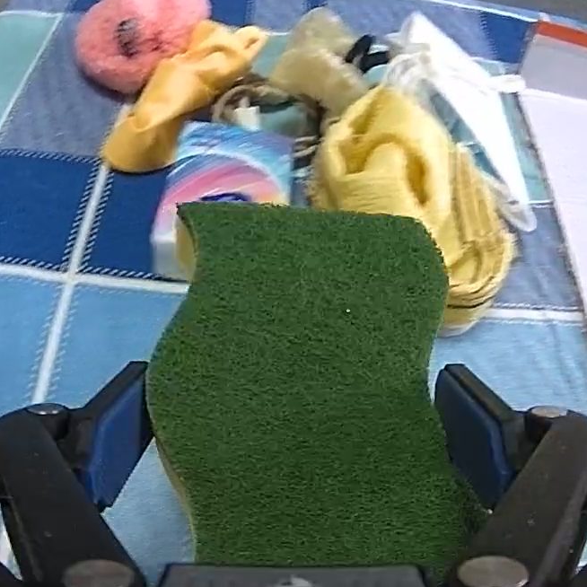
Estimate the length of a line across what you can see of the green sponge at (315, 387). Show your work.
True size ~ 5.6 cm
Edge pixels: (146, 380), (429, 392)
Apparent size = sqrt((429 - 146)**2 + (392 - 380)**2) = 283 px
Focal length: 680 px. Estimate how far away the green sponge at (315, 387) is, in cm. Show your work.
Distance from the camera = focal length * true size / apparent size = 680 * 5.6 / 283 = 13.5 cm
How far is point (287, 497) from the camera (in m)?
0.118
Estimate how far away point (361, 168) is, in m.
0.232
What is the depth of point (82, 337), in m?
0.216
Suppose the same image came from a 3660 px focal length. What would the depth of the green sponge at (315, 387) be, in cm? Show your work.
Distance from the camera = focal length * true size / apparent size = 3660 * 5.6 / 283 = 72.4 cm
